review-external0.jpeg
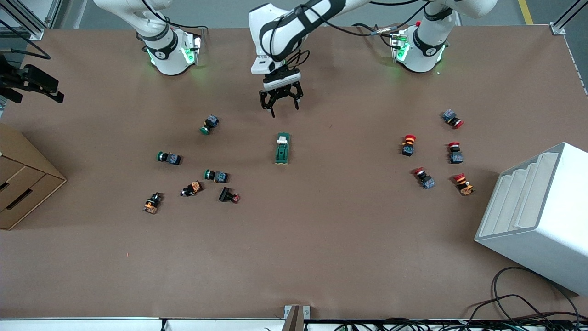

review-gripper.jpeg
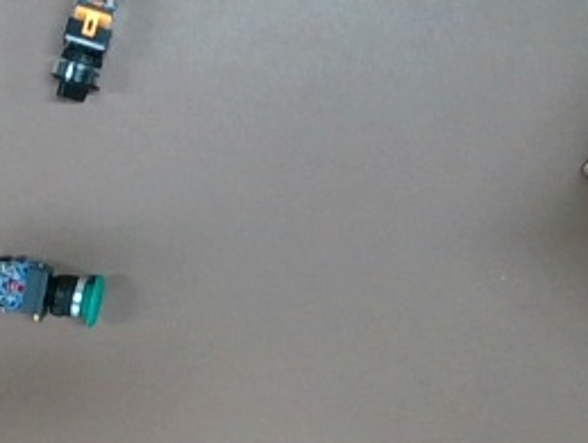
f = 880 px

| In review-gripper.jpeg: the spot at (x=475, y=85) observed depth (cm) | 64.4 |
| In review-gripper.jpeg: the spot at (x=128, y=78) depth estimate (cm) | 60.5 |
